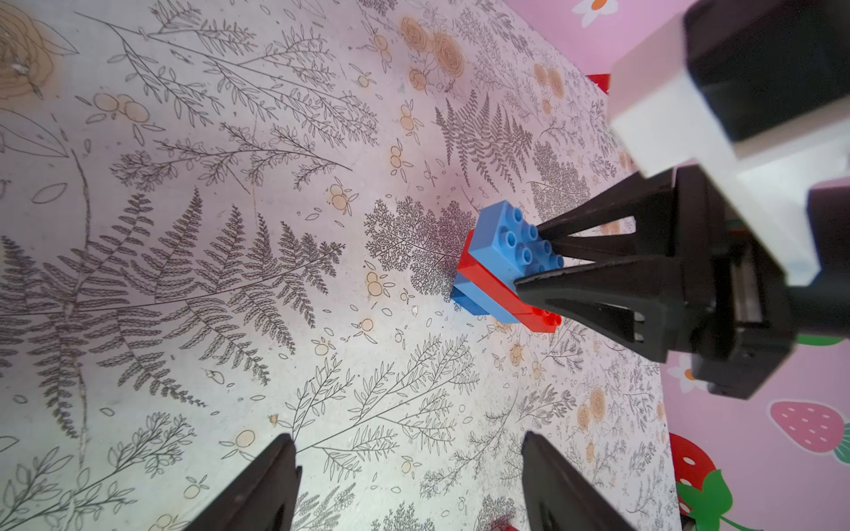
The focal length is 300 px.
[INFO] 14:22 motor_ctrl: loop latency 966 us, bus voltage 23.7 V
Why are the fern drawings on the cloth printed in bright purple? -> They aren't purple; they're dark grey or black.
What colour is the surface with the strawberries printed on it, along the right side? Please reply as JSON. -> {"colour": "pink"}
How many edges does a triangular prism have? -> A triangular prism has nine edges.
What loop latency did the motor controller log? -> The motor controller logged a loop latency of 966 us.
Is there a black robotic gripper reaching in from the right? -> Yes, a black gripper reaches in from the right side.
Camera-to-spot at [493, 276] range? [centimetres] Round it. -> 19 cm
